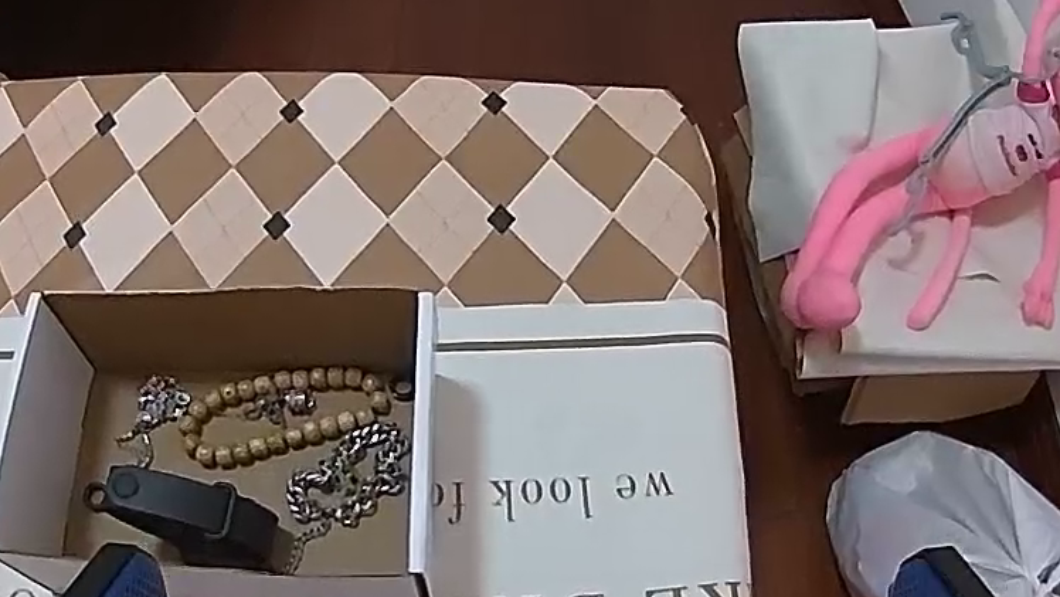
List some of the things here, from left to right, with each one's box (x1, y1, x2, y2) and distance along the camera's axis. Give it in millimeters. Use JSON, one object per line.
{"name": "black electronic device", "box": [85, 465, 288, 573], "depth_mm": 321}
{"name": "wooden bead bracelet", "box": [179, 366, 412, 471], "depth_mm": 396}
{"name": "silver chain bracelet", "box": [286, 421, 410, 542], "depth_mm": 385}

